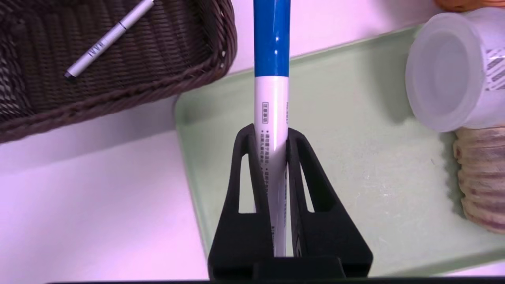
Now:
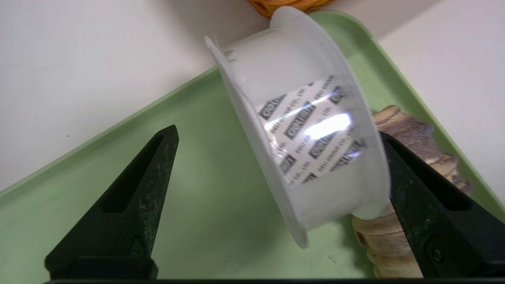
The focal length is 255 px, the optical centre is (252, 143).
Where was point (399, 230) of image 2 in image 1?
[492, 145]
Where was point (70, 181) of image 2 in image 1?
[292, 72]
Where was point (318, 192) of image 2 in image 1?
[485, 96]
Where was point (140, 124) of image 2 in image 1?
[342, 51]
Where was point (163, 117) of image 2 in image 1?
[357, 51]
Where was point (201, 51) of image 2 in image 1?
[389, 17]
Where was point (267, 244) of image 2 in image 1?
[398, 141]
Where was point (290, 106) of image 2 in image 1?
[494, 54]
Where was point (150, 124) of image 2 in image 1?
[347, 52]
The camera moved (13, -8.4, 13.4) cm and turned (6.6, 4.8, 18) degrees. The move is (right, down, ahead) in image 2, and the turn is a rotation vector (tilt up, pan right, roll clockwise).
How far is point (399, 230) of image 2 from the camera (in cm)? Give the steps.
In image 1: (492, 145)
Lens distortion: small
Without the rotation = (492, 145) rotated by (-6.6, -4.8, -18) degrees = (447, 107)
Shift in y = 107 - 230 = -123 px
Pixels from centre = 107 - 143 = -36 px
Depth = (focal length · move down - pixels from centre · move ahead) / shift = (255 · (-8.4) - (-36) · 13.4) / (-123) = (-2142 - (-482.4)) / (-123) = -1659.6 / (-123) = 13.5 cm
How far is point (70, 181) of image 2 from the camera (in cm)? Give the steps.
In image 1: (292, 72)
Lens distortion: small
Without the rotation = (292, 72) rotated by (-6.6, -4.8, -18) degrees = (251, 97)
Shift in x = 251 - 70 = 181 px
Pixels from centre = 251 - 252 = -1 px
Depth = (focal length · move right - pixels from centre · move ahead) / shift = (255 · 13 - (-1) · 13.4) / 181 = (3315 - (-13.4)) / 181 = 3328.4 / 181 = 18.4 cm
